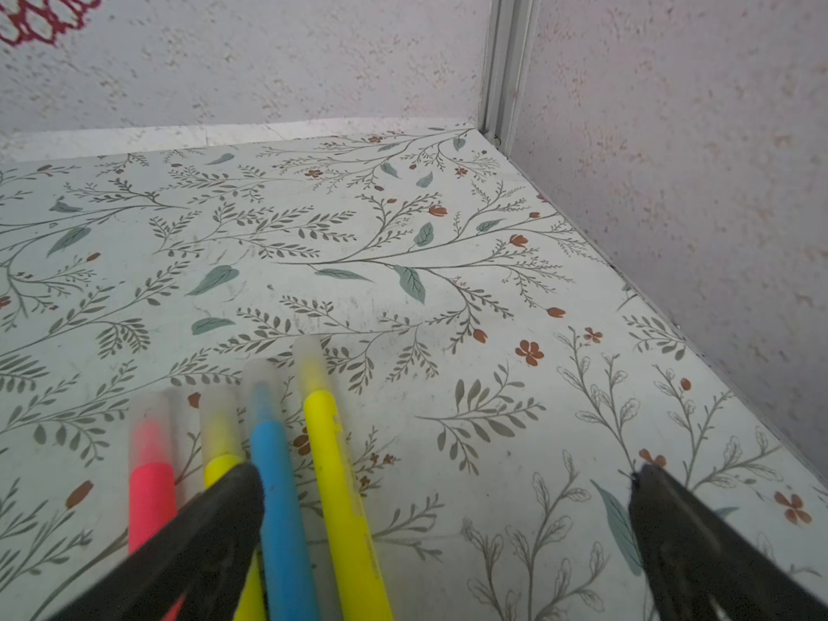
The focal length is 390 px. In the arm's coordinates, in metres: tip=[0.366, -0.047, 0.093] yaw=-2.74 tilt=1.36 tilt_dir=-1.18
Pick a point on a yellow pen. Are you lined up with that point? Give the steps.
Yellow pen: pixel (362, 593)
Where the gripper would land if lowered straight down: (436, 590)
Offset right in the image ≈ -0.026 m
Offset up in the image ≈ -0.004 m
Image right, in the arm's axes = (cos(yaw), sin(yaw)) = (cos(-2.74), sin(-2.74)) = (-0.920, -0.391)
Image up, in the arm's axes = (-sin(yaw), cos(yaw)) = (0.391, -0.920)
Move = offset right × image right + offset up × image up = -0.026 × (-0.920, -0.391) + (-0.004) × (0.391, -0.920) = (0.022, 0.014) m
New position = tip + move = (0.366, -0.047) + (0.022, 0.014) = (0.388, -0.033) m
Distance to move = √(0.022² + 0.014²) = 0.026 m
Lined up (within 0.02 m)? 0.026 ≥ 0.02, so no
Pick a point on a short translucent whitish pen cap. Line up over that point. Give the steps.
Short translucent whitish pen cap: pixel (263, 387)
Where the gripper would land if lowered straight down: (436, 590)
Offset right in the image ≈ -0.087 m
Offset up in the image ≈ 0.073 m
Image right, in the arm's axes = (cos(yaw), sin(yaw)) = (cos(-2.74), sin(-2.74)) = (-0.920, -0.391)
Image up, in the arm's axes = (-sin(yaw), cos(yaw)) = (0.391, -0.920)
Move = offset right × image right + offset up × image up = -0.087 × (-0.920, -0.391) + 0.073 × (0.391, -0.920) = (0.109, -0.033) m
New position = tip + move = (0.366, -0.047) + (0.109, -0.033) = (0.475, -0.080) m
Distance to move = √(0.109² + (-0.033)²) = 0.114 m
Already lined up (within 0.02 m)? 0.114 ≥ 0.02, so no
